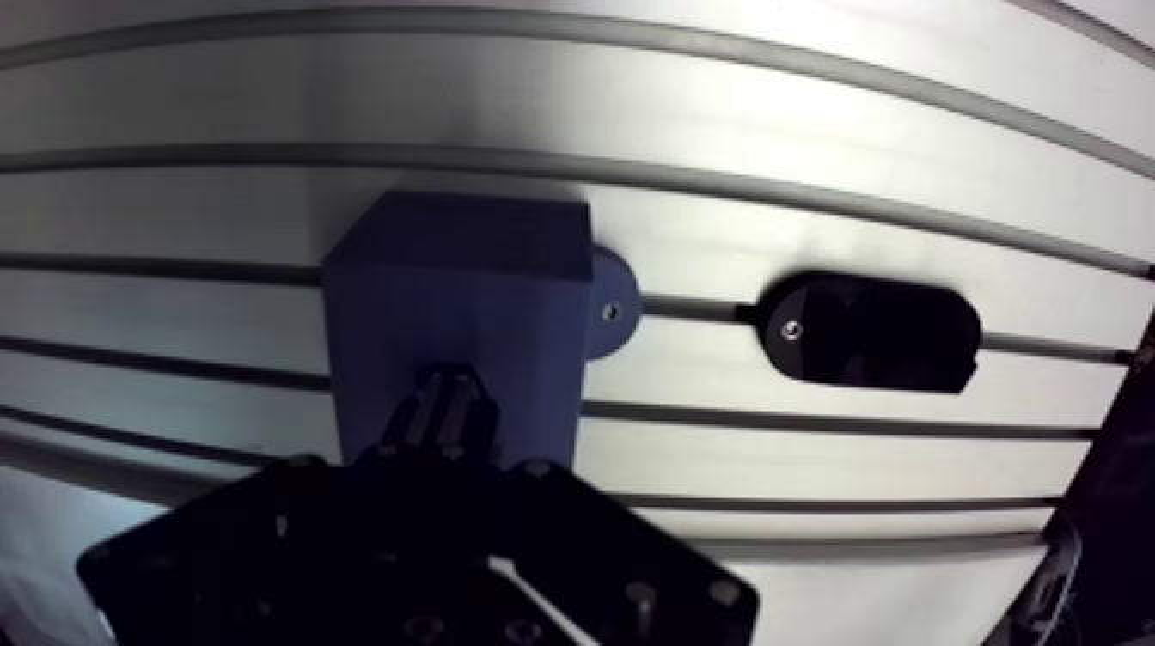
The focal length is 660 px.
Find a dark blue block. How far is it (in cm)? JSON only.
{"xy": [459, 272], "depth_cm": 17.0}
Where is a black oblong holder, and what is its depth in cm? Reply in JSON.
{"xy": [868, 332], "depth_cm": 22.8}
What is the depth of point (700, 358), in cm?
26.2
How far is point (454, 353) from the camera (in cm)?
18.1
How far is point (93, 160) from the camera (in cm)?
22.3
